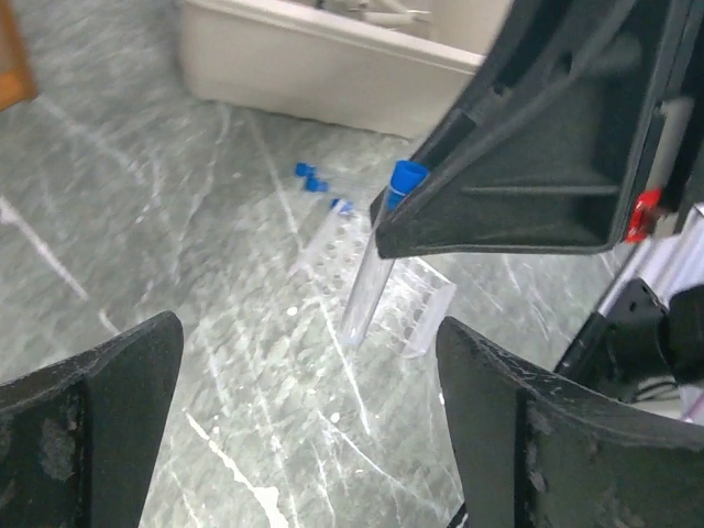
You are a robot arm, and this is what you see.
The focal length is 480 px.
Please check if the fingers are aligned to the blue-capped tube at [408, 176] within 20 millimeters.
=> No
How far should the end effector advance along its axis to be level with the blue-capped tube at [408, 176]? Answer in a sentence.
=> To be level with the blue-capped tube at [408, 176], the gripper must still advance 0.051 meters.
